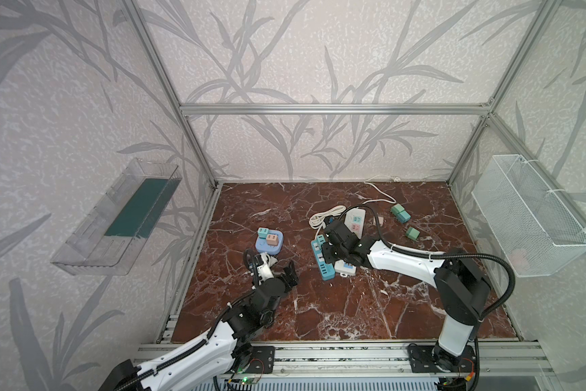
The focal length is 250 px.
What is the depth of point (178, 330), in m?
0.82
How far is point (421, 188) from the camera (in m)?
1.24
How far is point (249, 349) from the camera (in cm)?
67.3
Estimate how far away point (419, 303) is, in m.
0.87
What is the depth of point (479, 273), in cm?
50.1
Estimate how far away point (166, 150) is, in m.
0.93
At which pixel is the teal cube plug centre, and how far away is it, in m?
(263, 232), 0.972 m
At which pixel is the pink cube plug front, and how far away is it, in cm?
(272, 240), 95.1 cm
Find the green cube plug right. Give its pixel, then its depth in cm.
(412, 233), 103.4 cm
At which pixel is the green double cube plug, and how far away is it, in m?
(401, 214), 1.090 m
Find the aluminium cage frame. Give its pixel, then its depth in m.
(183, 110), 0.964 m
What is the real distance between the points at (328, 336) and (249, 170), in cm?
82.6
